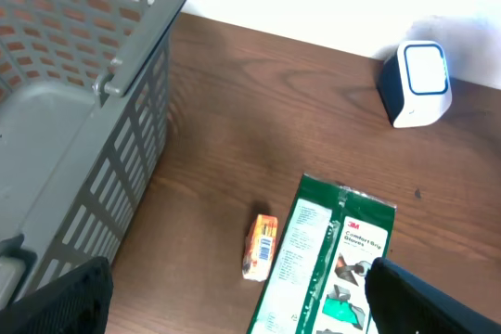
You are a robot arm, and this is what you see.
Compute the lateral displacement of the package at (260, 247) from the center of the fingertips.
=> right: 30 millimetres
tcp to the package at (260, 247) along the approach axis, how far
=> ~211 millimetres
